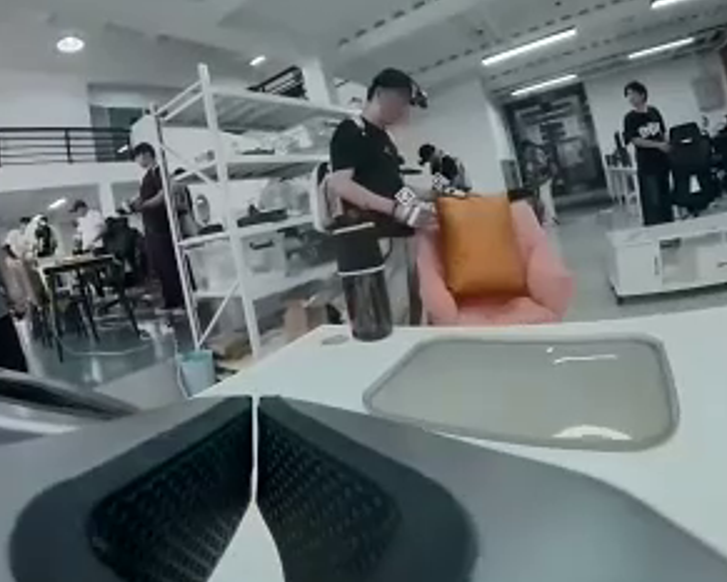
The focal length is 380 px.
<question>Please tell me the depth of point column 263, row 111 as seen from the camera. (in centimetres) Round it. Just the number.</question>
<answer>247</answer>
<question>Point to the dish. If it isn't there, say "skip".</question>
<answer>column 525, row 388</answer>
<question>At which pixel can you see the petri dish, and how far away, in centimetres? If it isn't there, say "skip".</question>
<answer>skip</answer>
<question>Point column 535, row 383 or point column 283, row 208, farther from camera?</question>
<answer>point column 283, row 208</answer>
